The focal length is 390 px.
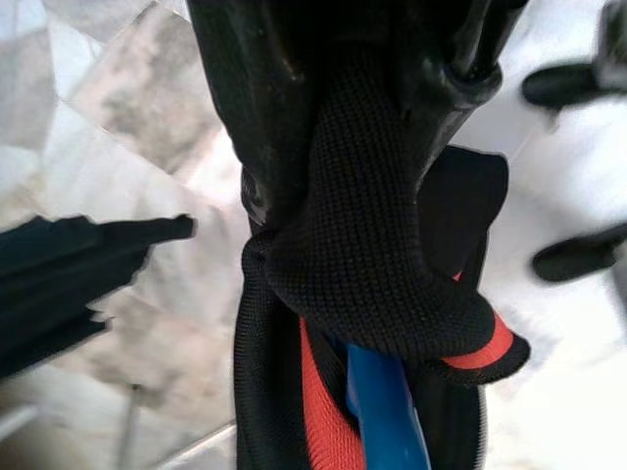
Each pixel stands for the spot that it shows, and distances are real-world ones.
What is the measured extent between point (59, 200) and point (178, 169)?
1.198 ft

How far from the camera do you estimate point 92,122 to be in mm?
901

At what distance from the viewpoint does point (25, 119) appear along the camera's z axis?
959 mm

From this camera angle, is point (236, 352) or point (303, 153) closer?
point (303, 153)

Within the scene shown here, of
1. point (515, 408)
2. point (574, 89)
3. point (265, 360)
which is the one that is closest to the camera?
point (265, 360)

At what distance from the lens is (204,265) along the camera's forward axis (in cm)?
88.0

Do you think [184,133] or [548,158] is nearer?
[548,158]

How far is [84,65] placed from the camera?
34.57 inches

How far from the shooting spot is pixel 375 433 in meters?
0.062

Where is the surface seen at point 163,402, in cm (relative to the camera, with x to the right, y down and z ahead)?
(-37.4, 40.4, 98.5)

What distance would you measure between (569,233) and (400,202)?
71.1 centimetres

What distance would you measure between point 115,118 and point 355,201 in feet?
3.206

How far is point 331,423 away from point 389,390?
0.105ft

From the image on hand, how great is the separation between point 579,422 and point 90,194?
113.2 centimetres

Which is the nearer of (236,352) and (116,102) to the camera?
(236,352)

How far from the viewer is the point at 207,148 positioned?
0.822 metres

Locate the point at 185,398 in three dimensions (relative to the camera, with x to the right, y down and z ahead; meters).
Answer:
(-0.310, 0.382, 0.960)

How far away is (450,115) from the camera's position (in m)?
0.060

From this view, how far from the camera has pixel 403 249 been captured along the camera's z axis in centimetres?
5.5

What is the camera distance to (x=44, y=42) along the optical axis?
0.899 meters

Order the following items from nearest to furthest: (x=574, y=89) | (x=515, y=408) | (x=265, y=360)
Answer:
1. (x=265, y=360)
2. (x=574, y=89)
3. (x=515, y=408)

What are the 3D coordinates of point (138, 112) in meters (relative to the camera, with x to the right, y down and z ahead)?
(-0.379, -0.285, 0.856)

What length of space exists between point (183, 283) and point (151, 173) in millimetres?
257
